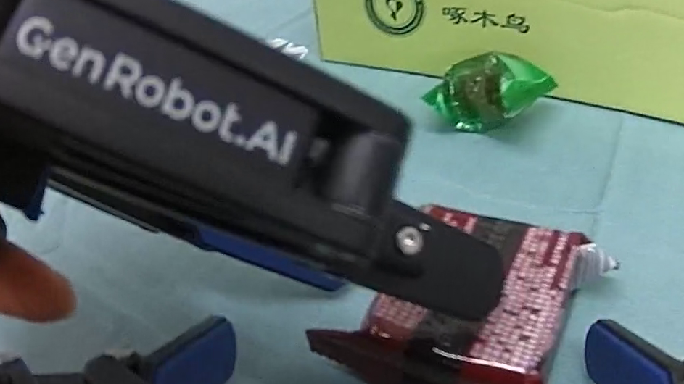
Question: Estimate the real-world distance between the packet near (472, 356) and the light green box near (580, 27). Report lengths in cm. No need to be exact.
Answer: 19 cm

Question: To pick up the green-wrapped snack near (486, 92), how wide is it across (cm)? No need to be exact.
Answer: 5 cm

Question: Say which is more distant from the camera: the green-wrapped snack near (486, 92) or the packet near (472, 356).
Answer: The green-wrapped snack

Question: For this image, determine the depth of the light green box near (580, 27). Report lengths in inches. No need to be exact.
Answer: 10 in

